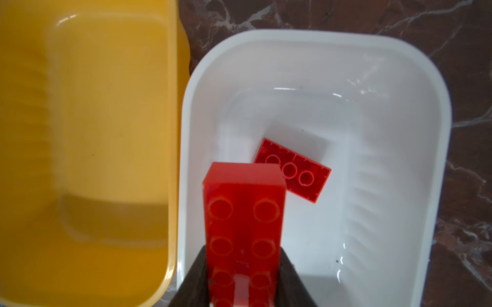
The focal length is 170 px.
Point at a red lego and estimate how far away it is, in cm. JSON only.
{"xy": [243, 189], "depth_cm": 6.5}
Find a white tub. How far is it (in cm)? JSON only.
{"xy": [347, 97], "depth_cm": 15.6}
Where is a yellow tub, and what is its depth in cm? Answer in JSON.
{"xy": [94, 59], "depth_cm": 16.8}
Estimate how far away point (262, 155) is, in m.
0.152
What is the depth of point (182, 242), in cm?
11.6
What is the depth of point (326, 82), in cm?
14.7
